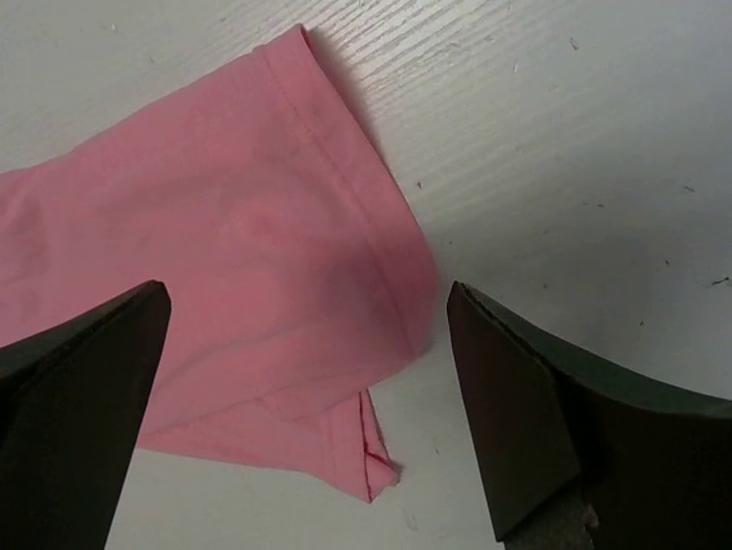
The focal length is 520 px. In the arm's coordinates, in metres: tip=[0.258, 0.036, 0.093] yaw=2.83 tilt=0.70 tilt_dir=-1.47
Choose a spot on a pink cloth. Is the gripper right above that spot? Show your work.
Pink cloth: at (242, 192)
Going straight down, the gripper lands at: (376, 231)
Offset right in the picture ~ -0.062 m
Offset up in the picture ~ 0.014 m
Picture right, in the arm's axes = (cos(yaw), sin(yaw)) = (cos(2.83), sin(2.83)) = (-0.952, 0.307)
Picture up, in the arm's axes = (-sin(yaw), cos(yaw)) = (-0.307, -0.952)
Move = offset right * picture right + offset up * picture up = -0.062 * (-0.952, 0.307) + 0.014 * (-0.307, -0.952) = (0.055, -0.032) m
Goal = tip + move = (0.258, 0.036) + (0.055, -0.032) = (0.313, 0.004) m
Distance to move = sqrt(0.055**2 + (-0.032)**2) = 0.064 m
Lined up (within 0.02 m)? 0.064 >= 0.02, so no
